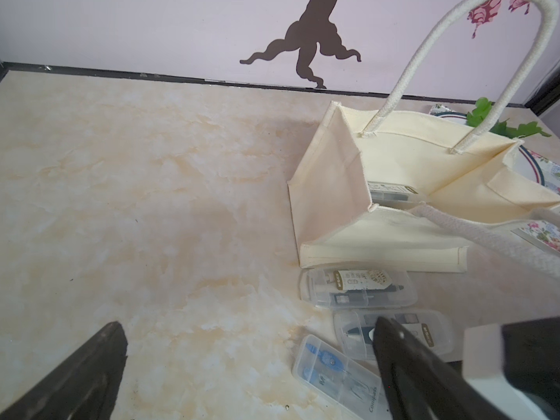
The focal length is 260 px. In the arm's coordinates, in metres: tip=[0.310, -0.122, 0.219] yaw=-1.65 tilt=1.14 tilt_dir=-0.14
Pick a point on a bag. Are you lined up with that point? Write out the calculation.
Bag: at (414, 149)
Going straight down, the gripper lands at: (219, 383)
Error right in the picture: about 0.225 m
Error up in the picture: about 0.223 m
Picture right, in the arm's axes = (cos(yaw), sin(yaw)) = (cos(-1.65), sin(-1.65)) = (-0.079, -0.997)
Picture up, in the arm's axes = (-sin(yaw), cos(yaw)) = (0.997, -0.079)
Move = error right * picture right + error up * picture up = 0.225 * (-0.079, -0.997) + 0.223 * (0.997, -0.079) = (0.205, -0.242) m
Target = tip + move = (0.310, -0.122) + (0.205, -0.242) = (0.515, -0.364) m
Length of the move = sqrt(0.205^2 + (-0.242)^2) = 0.317 m
Lined up (within 0.02 m)? 0.317 >= 0.02, so no
